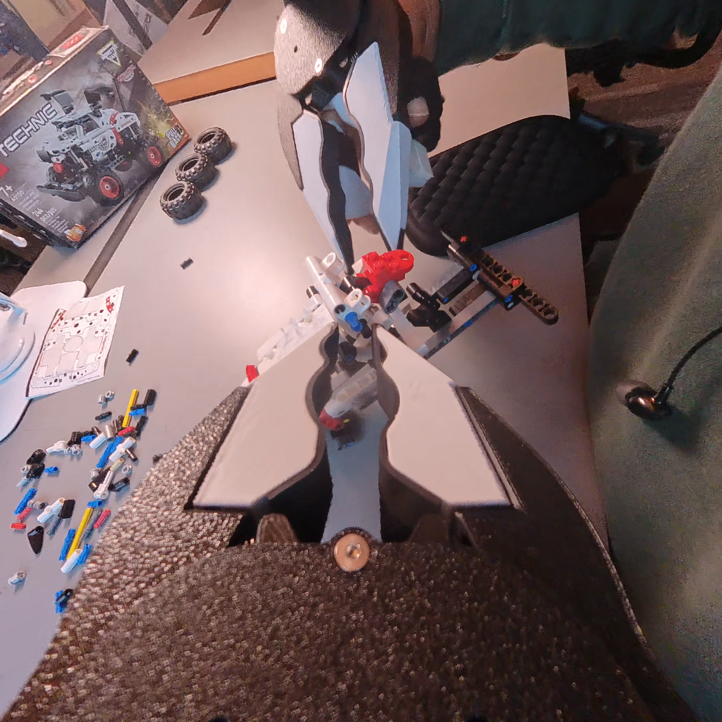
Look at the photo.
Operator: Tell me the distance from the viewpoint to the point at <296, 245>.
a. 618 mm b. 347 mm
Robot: b. 347 mm
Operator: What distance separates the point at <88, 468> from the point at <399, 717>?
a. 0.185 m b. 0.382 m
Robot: b. 0.382 m
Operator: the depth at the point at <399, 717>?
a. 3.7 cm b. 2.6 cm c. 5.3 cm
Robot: a. 3.7 cm
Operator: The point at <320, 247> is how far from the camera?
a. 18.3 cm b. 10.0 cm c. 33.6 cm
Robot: c. 33.6 cm
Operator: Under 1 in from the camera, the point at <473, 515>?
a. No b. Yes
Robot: a. No
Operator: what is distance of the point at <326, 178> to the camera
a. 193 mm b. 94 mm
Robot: a. 193 mm
